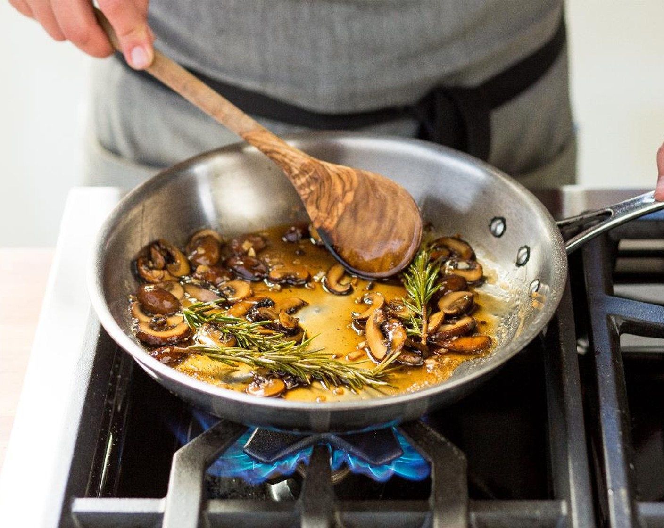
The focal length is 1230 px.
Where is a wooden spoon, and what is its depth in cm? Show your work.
Location: (322, 186)
Opposite edges: (96, 13), (412, 255)
Size in the image = √((412 − 96)² + (255 − 13)²) = 398 px
Physical size ≈ 24.3 cm
Distance from the camera = focal length × physical size ÷ size in the image = 1230 × 24.3 ÷ 398 = 75.1 cm
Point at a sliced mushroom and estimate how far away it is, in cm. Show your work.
Location: (162, 333)
Opposite edges: (136, 334), (190, 333)
Size in the image = √((190 − 136)² + (334 − 333)²) = 54 px
Physical size ≈ 3.1 cm
Distance from the camera = focal length × physical size ÷ size in the image = 1230 × 3.1 ÷ 54 = 70.6 cm
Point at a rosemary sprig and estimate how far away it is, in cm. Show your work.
Location: (280, 352)
Opposite edges: (185, 318), (387, 383)
Size in the image = √((387 − 185)² + (383 − 318)²) = 212 px
Physical size ≈ 11.7 cm
Distance from the camera = focal length × physical size ÷ size in the image = 1230 × 11.7 ÷ 212 = 67.9 cm
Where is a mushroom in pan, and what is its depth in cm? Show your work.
Location: (467, 343)
Opposite edges: (439, 345), (491, 342)
Size in the image = √((491 − 439)² + (345 − 342)²) = 52 px
Physical size ≈ 2.9 cm
Distance from the camera = focal length × physical size ÷ size in the image = 1230 × 2.9 ÷ 52 = 68.6 cm
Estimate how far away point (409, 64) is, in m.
0.827
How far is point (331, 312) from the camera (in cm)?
72.6
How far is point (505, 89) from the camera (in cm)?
86.9
